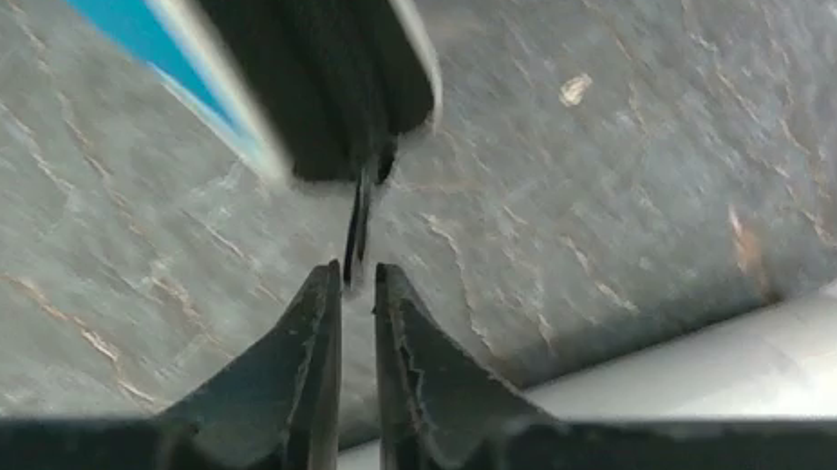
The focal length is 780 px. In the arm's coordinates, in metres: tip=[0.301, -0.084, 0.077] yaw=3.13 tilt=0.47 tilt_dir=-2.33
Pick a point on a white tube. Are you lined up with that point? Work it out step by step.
White tube: at (794, 362)
Going straight down, the gripper lands at: (275, 125)
Offset right in the picture ≈ 0.168 m
Offset up in the picture ≈ -0.100 m
Picture right, in the arm's axes = (cos(yaw), sin(yaw)) = (cos(3.13), sin(3.13)) = (-1.000, 0.012)
Picture up, in the arm's axes = (-sin(yaw), cos(yaw)) = (-0.012, -1.000)
Move = offset right · picture right + offset up · picture up = 0.168 · (-1.000, 0.012) + (-0.100) · (-0.012, -1.000) = (-0.167, 0.102) m
New position = tip + move = (0.301, -0.084) + (-0.167, 0.102) = (0.134, 0.018) m
Distance to move = √((-0.167)² + 0.102²) = 0.196 m
Lined up (within 0.02 m)? 0.196 ≥ 0.02, so no
